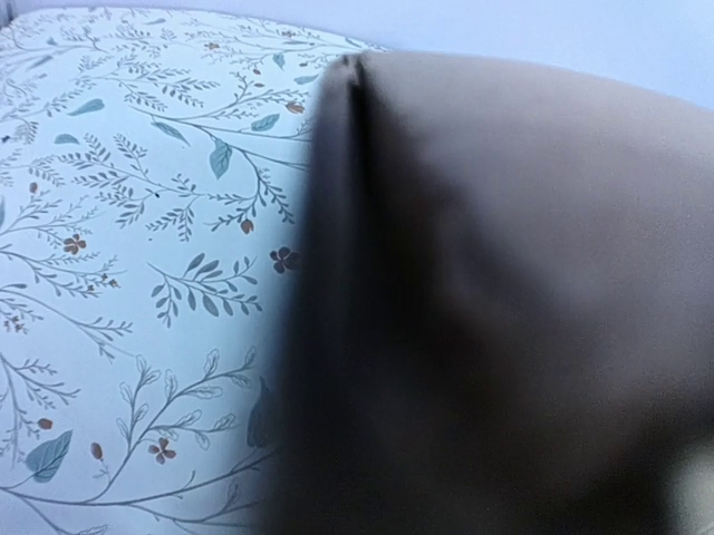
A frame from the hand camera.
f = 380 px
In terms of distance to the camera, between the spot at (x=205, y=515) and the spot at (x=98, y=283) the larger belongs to the spot at (x=98, y=283).
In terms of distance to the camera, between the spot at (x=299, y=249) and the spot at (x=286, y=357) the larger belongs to the spot at (x=299, y=249).
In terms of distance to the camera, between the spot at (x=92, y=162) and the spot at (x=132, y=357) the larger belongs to the spot at (x=92, y=162).
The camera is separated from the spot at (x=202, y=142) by 25.0 centimetres.
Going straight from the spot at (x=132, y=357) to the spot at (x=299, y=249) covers 11.4 centimetres.
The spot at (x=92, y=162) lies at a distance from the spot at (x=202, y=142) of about 8.2 centimetres.
